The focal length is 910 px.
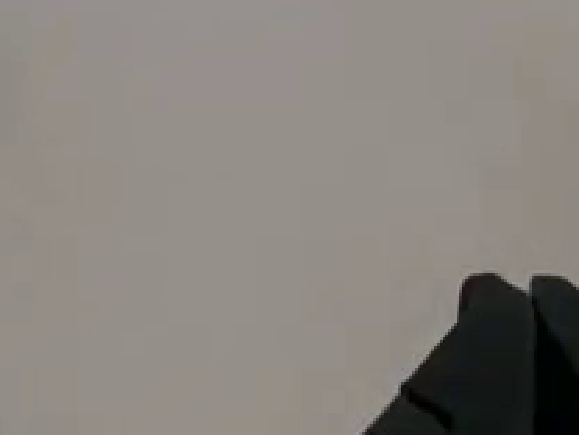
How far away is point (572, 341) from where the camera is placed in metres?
0.082

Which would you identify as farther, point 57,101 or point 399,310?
point 57,101

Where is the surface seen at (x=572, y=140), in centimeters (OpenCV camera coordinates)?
(7.7, -2.1, 23.7)

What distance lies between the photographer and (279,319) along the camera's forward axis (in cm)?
26.4

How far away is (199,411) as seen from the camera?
269 mm

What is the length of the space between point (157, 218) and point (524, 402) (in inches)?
8.90

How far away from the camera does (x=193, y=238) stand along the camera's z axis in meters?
0.282

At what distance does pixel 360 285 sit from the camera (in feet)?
0.839

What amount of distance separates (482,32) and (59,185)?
0.477 feet

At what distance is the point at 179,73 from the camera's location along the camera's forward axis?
29.8cm

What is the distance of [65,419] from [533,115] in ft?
0.542

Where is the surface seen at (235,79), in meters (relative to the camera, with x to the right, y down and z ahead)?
(-0.016, -0.043, 0.288)

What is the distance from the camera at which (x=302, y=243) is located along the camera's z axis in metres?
0.266

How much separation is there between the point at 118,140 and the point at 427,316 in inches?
4.70

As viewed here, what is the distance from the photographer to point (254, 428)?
261 mm

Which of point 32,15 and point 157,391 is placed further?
point 32,15

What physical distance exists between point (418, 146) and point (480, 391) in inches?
7.41

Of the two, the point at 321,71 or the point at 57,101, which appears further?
the point at 57,101

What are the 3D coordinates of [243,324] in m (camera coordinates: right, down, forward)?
(-0.012, 0.031, 0.269)

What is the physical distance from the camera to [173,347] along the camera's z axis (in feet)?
0.910
